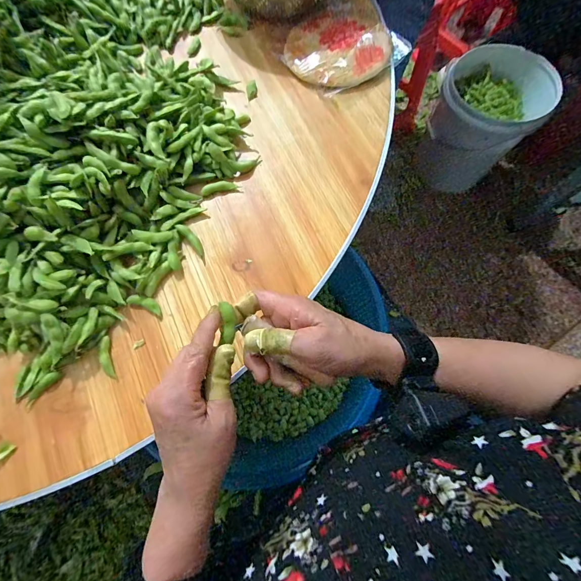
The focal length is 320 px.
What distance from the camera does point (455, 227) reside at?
3.785 ft

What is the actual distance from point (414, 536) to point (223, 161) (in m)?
0.394

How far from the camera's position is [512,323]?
1.119 meters

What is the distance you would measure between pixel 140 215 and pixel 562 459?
1.382 feet

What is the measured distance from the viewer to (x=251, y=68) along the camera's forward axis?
44.6 centimetres

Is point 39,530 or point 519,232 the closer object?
point 39,530

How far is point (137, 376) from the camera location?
33.2 cm

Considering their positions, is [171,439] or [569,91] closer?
[171,439]

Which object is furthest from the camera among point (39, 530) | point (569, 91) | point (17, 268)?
point (569, 91)

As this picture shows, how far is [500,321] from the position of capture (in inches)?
44.03

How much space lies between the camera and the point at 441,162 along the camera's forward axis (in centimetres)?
113.6

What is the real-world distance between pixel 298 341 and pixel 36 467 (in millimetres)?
290

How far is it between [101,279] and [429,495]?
0.357 meters

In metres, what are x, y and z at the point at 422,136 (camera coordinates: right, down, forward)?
(0.499, -0.589, 1.200)

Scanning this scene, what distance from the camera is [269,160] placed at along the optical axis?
0.401 meters

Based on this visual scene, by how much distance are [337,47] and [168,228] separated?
1.130 ft

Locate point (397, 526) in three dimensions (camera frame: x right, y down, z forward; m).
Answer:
(0.073, 0.161, 0.231)

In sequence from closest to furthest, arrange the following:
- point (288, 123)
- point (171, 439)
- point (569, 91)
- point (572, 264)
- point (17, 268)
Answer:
point (171, 439) → point (17, 268) → point (288, 123) → point (569, 91) → point (572, 264)

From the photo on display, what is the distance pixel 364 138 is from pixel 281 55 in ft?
0.597

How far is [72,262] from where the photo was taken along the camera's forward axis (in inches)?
13.36

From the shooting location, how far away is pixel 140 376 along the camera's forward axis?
33.2cm

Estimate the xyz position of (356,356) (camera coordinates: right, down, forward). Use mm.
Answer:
(52, 52, 263)
